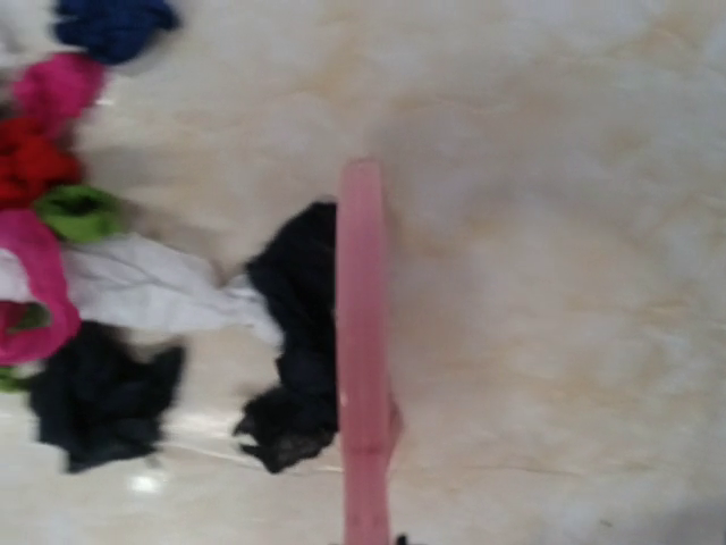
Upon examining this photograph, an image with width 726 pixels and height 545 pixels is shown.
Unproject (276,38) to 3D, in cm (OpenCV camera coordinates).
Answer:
(-3.1, -8.9, 20.9)

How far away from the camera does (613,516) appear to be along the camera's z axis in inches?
10.59

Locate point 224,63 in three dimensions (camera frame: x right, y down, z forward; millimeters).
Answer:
(-50, -78, 207)

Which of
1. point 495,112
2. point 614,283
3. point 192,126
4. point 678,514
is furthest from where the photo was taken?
point 678,514

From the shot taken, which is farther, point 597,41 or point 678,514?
point 678,514

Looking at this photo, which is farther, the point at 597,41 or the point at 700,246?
the point at 700,246

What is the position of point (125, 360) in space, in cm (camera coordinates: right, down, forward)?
(-8.7, 3.3, 20.7)

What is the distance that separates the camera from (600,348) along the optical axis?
253mm

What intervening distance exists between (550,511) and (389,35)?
0.747ft

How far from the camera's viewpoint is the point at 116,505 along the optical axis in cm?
22.3

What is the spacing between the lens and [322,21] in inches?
8.31

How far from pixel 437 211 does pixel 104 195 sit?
0.411ft

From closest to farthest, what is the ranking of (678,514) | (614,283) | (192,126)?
(192,126) → (614,283) → (678,514)

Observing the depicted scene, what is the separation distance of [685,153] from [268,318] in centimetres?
20.5

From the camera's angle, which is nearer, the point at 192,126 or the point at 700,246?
the point at 192,126

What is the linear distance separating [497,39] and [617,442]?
0.195 meters

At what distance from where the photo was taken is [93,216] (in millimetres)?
179

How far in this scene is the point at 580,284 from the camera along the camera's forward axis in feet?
0.809

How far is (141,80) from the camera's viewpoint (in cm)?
20.2

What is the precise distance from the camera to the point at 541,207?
238 mm

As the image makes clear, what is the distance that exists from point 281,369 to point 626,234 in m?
0.163

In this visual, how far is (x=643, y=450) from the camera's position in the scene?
0.266m

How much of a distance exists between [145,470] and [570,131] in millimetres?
228
